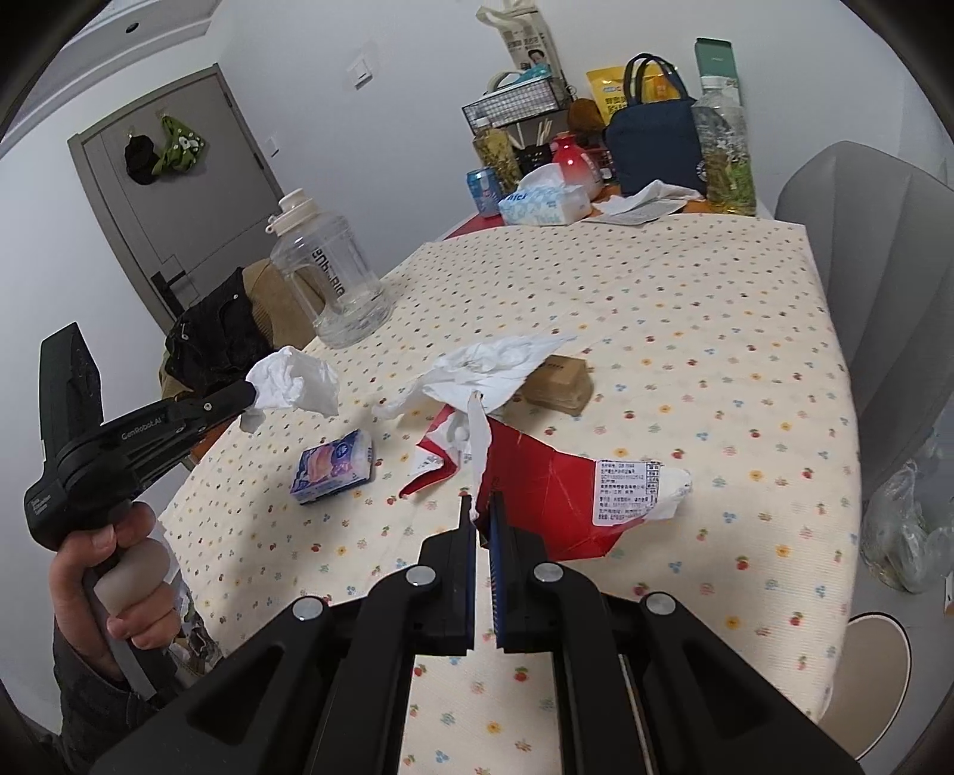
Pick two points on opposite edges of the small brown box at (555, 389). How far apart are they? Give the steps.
Physical size ≈ 3.9 cm
Endpoints: (550, 409), (565, 357)
Size in the image = √((565 - 550)² + (409 - 357)²) = 54 px
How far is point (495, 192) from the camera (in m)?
0.683
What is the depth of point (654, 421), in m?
0.223
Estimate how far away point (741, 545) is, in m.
0.145
